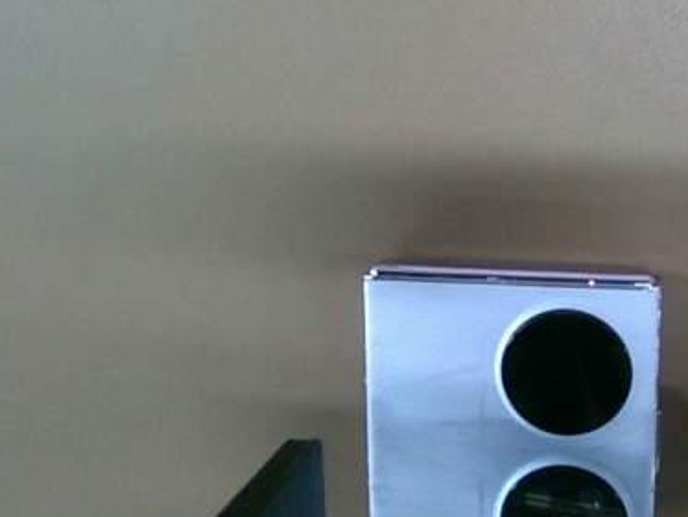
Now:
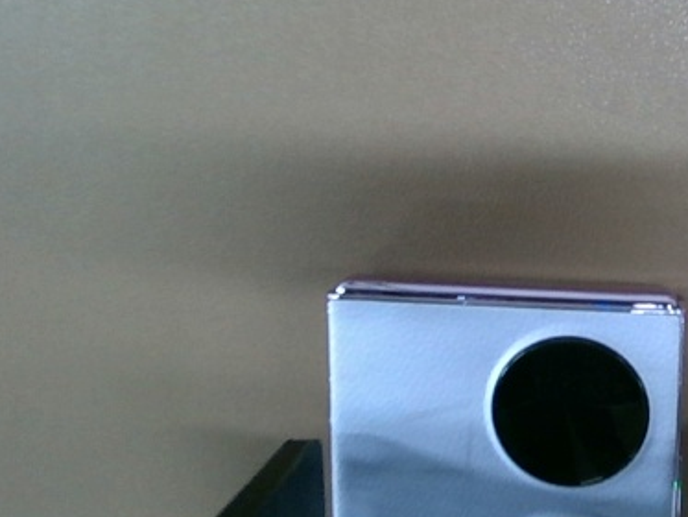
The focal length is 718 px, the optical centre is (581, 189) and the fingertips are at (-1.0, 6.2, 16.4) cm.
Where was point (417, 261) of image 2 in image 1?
[435, 248]
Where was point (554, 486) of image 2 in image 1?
[553, 435]
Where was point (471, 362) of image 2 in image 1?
[483, 332]
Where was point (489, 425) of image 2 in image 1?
[499, 384]
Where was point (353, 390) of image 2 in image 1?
[385, 355]
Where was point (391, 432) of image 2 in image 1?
[418, 391]
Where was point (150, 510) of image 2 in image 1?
[198, 467]
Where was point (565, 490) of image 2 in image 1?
[562, 438]
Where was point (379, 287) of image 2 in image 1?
[405, 269]
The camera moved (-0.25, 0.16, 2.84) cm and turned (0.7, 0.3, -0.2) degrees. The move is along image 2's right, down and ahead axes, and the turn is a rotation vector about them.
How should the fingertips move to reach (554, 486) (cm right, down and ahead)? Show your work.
In image 1: (553, 435)
Lens distortion: small
Corrected for the turn = (553, 435) rotated by (-0.7, -0.3, 0.2) degrees = (548, 445)
Disparity in y = 445 - 486 = -41 px
Pixels from centre = 445 - 189 = 256 px
Depth = (focal length * move down - pixels from centre * move ahead) / disparity = (718 * 0.16 - 256 * 2.84) / (-41) = (114.88 - 727.04) / (-41) = -612.16 / (-41) = 14.9 cm
Right of the camera = (x - centre x) * depth / focal length = (554 - 581) * 14.9 / 718 = -0.6 cm
Down from the camera = (y - centre y) * depth / focal length = (486 - 189) * 14.9 / 718 = 6.2 cm
From the fingertips = (right, down, depth) - fingertips = (-0.6, 6.2, 14.9) - (-1.0, 6.2, 16.4) = (0.4, 0.0, -1.5) cm
Would the fingertips close on that exact spot? yes
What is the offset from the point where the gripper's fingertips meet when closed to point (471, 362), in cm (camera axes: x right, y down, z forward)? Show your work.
In image 1: (483, 332)
Lens distortion: small
Corrected for the turn = (483, 332) rotated by (-0.7, -0.3, 0.2) degrees = (478, 341)
Disparity in y = 341 - 362 = -21 px
Pixels from centre = 341 - 189 = 152 px
Depth = (focal length * move down - pixels from centre * move ahead) / disparity = (718 * 0.16 - 152 * 2.84) / (-21) = (114.88 - 431.68) / (-21) = -316.8 / (-21) = 15.1 cm
Right of the camera = (x - centre x) * depth / focal length = (471 - 581) * 15.1 / 718 = -2.3 cm
Down from the camera = (y - centre y) * depth / focal length = (362 - 189) * 15.1 / 718 = 3.6 cm
From the fingertips = (right, down, depth) - fingertips = (-2.3, 3.6, 15.1) - (-1.0, 6.2, 16.4) = (-1.3, -2.6, -1.3) cm
Would the fingertips close on that exact spot? no
